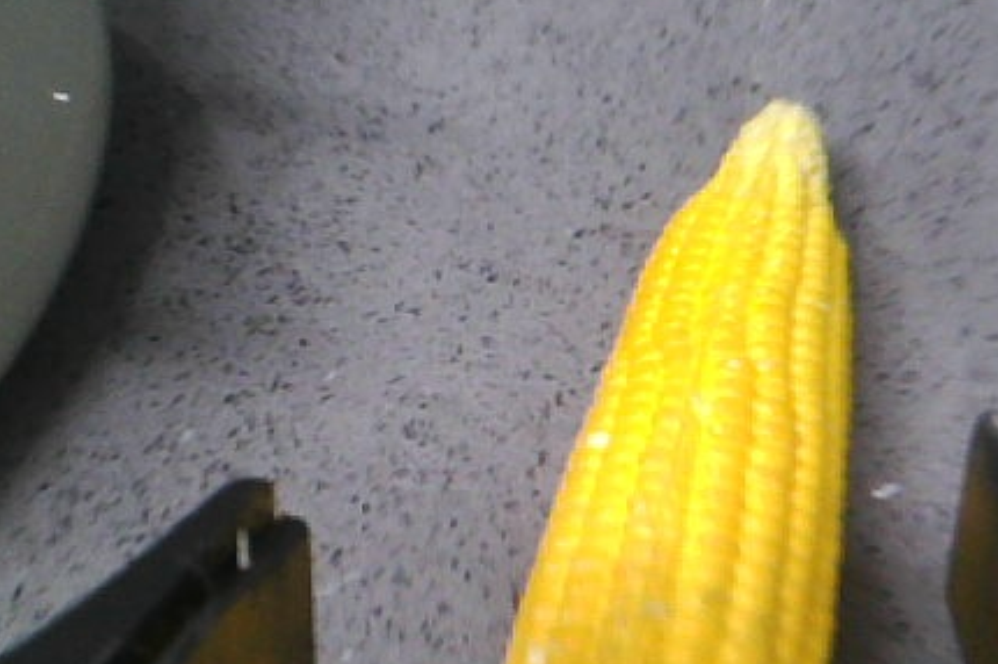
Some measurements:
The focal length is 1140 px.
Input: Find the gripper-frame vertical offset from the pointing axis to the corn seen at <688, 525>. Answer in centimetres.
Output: 3.4 cm down
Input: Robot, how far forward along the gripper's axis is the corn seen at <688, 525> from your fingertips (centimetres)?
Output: 5.4 cm
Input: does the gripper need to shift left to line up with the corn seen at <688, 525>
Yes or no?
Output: no
